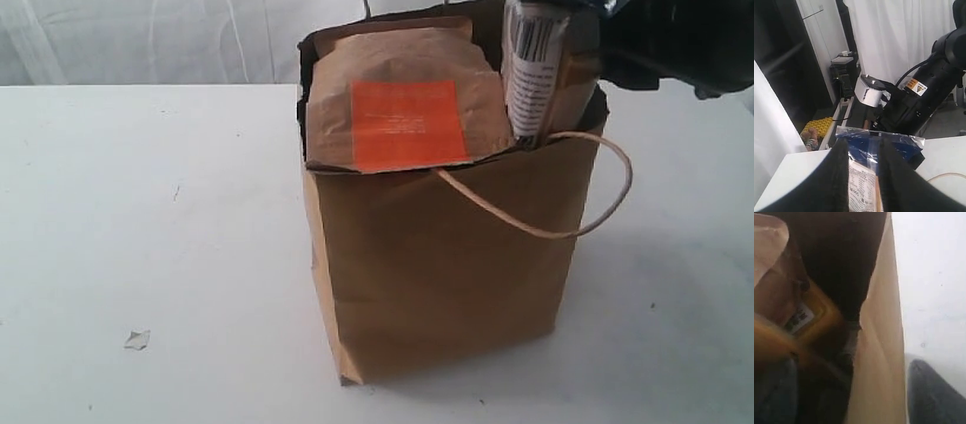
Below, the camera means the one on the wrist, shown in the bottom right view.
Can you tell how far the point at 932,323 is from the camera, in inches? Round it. 17
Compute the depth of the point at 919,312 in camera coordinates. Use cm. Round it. 45
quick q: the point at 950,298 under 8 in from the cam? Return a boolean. false
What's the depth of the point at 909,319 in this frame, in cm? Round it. 45
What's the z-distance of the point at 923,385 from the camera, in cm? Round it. 10
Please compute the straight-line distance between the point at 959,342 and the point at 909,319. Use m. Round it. 0.07
